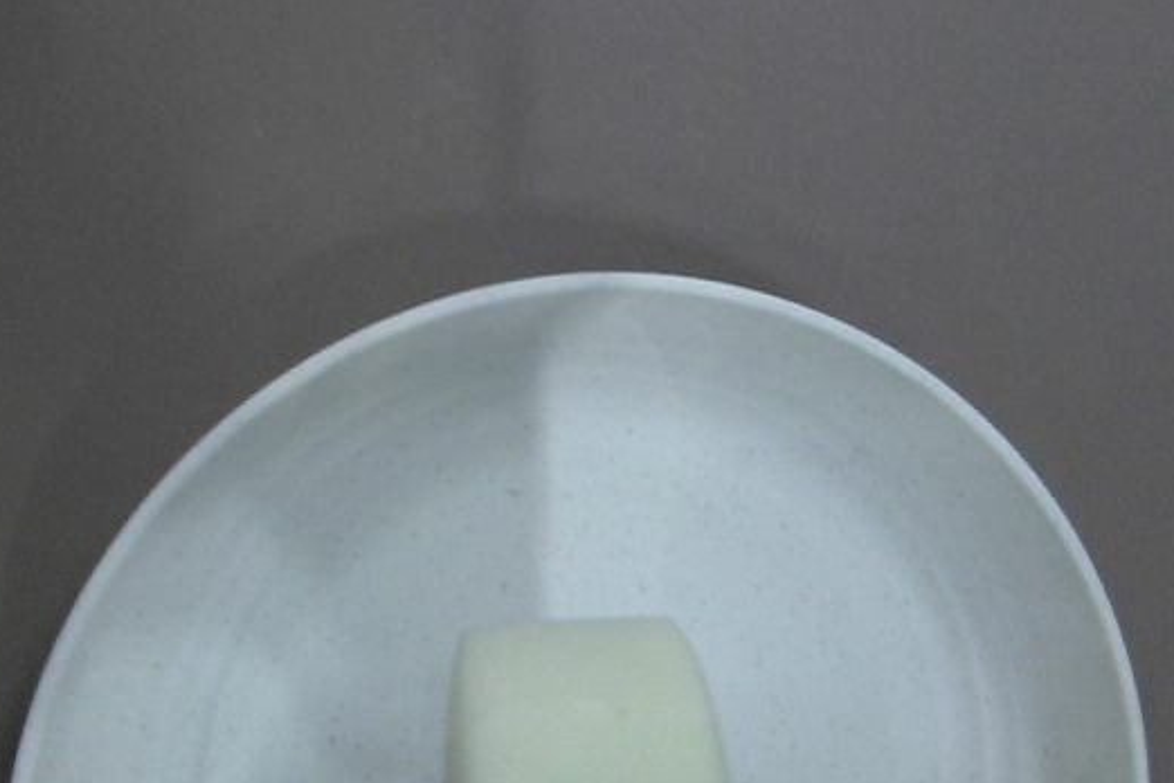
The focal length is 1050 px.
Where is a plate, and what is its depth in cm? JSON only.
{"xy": [702, 455], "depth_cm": 21.2}
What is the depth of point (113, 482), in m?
0.199
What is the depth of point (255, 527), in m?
0.191
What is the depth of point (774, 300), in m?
0.194
